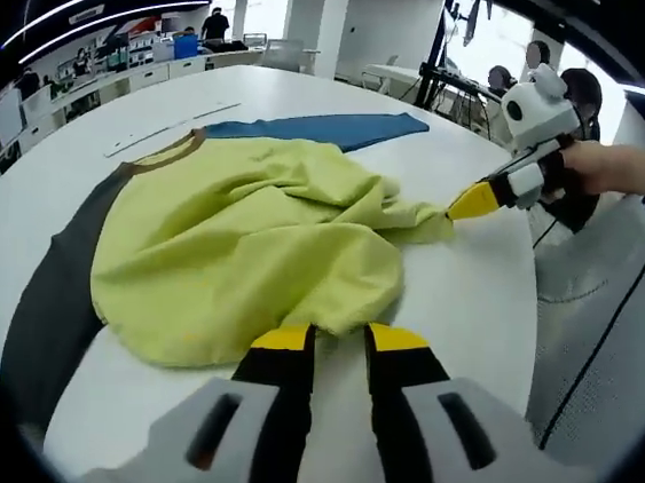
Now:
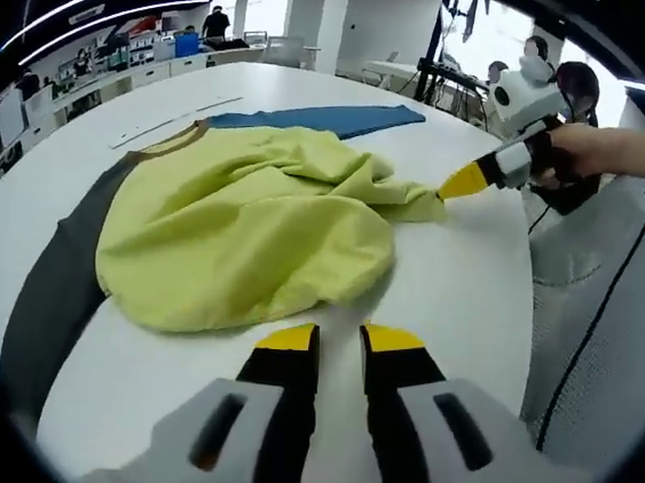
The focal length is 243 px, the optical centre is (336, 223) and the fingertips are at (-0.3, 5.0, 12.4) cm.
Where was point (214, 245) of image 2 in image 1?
[215, 275]
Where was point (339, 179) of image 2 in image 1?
[346, 203]
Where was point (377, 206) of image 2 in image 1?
[385, 231]
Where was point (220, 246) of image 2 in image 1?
[221, 277]
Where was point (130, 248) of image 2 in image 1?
[125, 275]
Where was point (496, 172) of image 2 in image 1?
[508, 193]
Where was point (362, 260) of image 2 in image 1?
[369, 289]
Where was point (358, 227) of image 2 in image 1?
[364, 254]
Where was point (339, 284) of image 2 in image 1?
[345, 313]
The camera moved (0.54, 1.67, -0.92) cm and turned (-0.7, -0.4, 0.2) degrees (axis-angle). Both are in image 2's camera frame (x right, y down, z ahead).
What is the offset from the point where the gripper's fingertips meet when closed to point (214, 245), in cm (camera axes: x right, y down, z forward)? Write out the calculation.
In image 1: (215, 275)
Lens distortion: too large to triangulate
Depth by eye ≈ 15.4 cm
Right of the camera ≈ -8.5 cm
Down from the camera ≈ 1.5 cm
From the fingertips = (right, down, depth) − fingertips = (-8.5, 1.5, 15.4) − (-0.3, 5.0, 12.4) = (-8.2, -3.5, 3.0) cm
Would the fingertips close on that exact spot? no
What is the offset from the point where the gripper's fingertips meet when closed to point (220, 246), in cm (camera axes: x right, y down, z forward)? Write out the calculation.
In image 1: (221, 277)
Lens distortion: too large to triangulate
Depth by eye ≈ 15.3 cm
Right of the camera ≈ -8.0 cm
Down from the camera ≈ 1.6 cm
From the fingertips = (right, down, depth) − fingertips = (-8.0, 1.6, 15.3) − (-0.3, 5.0, 12.4) = (-7.7, -3.4, 2.9) cm
Would the fingertips close on that exact spot? no
